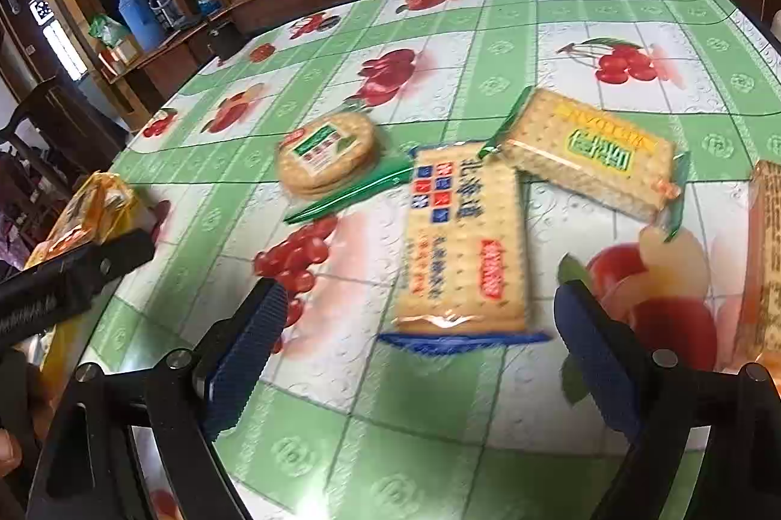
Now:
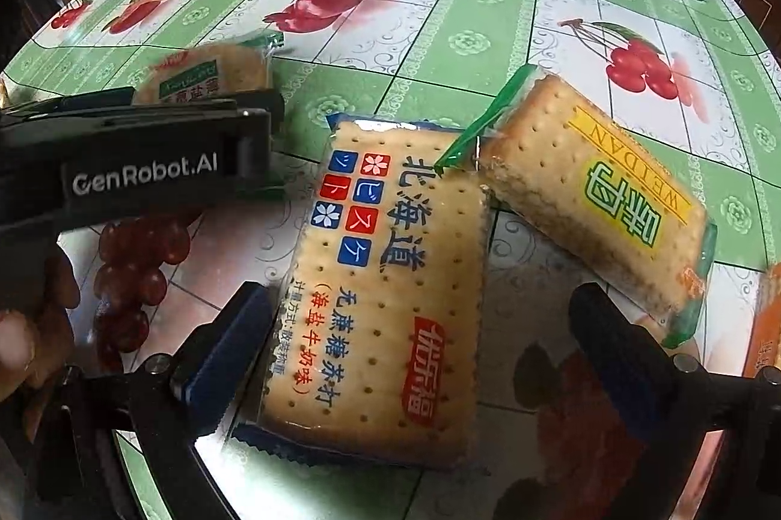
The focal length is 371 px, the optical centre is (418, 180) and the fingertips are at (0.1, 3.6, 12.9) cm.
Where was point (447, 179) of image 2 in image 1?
[488, 166]
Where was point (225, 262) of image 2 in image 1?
[357, 252]
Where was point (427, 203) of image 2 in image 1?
[478, 181]
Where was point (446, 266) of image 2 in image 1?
[496, 211]
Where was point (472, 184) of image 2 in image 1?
[503, 165]
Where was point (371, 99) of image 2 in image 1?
[436, 137]
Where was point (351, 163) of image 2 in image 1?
[429, 171]
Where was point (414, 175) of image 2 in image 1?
[468, 168]
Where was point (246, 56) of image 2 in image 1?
[351, 116]
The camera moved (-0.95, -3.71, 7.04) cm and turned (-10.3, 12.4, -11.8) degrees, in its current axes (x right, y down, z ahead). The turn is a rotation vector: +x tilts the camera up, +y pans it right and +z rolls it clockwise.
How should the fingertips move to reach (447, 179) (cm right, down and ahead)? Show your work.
In image 1: (488, 166)
Lens distortion: small
With the camera's turn undone = (488, 166) rotated by (10.3, -12.4, 11.8) degrees = (416, 106)
Parallax in y = 106 - 179 = -73 px
Pixels from centre = 106 - 180 = -74 px
Depth = (focal length * move down - pixels from centre * move ahead) / parallax = (371 * (-3.71) - (-74) * 7.04) / (-73) = (-1376.41 - (-520.96)) / (-73) = -855.45 / (-73) = 11.7 cm
Right of the camera = (x - centre x) * depth / focal length = (447 - 418) * 11.7 / 371 = 0.9 cm
Down from the camera = (y - centre y) * depth / focal length = (179 - 180) * 11.7 / 371 = 0.0 cm
Offset = (right, down, depth) - fingertips = (0.9, 0.0, 11.7) - (0.1, 3.6, 12.9) = (0.8, -3.6, -1.2) cm
If I closed now, would that point be between the fingertips? no
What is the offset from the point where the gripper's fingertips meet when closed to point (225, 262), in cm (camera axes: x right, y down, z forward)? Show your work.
In image 1: (357, 252)
Lens distortion: too large to triangulate
Depth ~ 11.9 cm
Right of the camera ~ -7.0 cm
Down from the camera ~ 3.0 cm
Offset = (right, down, depth) - fingertips = (-7.0, 3.0, 11.9) - (0.1, 3.6, 12.9) = (-7.1, -0.6, -1.0) cm
If I closed now, would that point be between the fingertips? no
